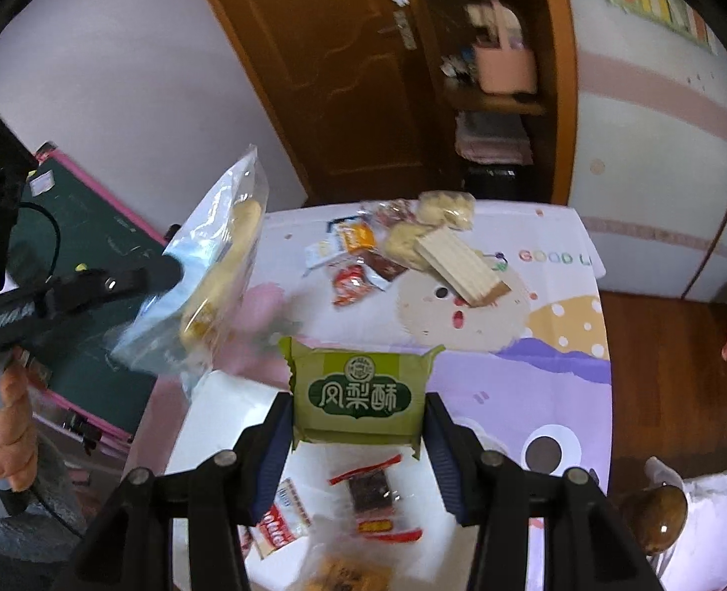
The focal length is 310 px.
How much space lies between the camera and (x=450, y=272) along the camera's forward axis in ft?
1.180

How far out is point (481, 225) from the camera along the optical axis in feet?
1.434

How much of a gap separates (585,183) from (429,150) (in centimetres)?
88.0

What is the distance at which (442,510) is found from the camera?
22.6cm

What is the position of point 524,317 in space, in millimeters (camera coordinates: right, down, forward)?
(192, 23, 327)

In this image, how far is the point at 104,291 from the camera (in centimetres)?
10.1

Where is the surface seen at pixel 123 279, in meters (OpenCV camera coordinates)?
(-0.111, -0.010, 0.110)

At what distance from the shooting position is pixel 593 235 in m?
0.801

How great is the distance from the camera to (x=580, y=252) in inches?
14.01

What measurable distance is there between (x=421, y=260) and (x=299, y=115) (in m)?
1.391

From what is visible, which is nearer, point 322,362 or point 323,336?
point 322,362

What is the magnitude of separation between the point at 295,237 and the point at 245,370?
0.262 m

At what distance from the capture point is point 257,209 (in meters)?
0.145

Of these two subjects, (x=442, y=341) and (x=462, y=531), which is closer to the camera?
(x=462, y=531)

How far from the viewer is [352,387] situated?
0.356 ft

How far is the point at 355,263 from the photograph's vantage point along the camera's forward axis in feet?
1.386

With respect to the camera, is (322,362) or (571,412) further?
(571,412)

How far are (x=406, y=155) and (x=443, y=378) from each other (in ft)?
4.627

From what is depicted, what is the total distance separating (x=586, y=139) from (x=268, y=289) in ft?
2.821

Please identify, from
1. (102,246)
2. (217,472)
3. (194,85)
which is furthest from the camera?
(194,85)

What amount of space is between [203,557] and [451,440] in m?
0.075

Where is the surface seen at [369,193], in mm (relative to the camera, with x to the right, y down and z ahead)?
(36, -598, 1722)

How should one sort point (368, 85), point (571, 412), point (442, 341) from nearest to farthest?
1. point (571, 412)
2. point (442, 341)
3. point (368, 85)
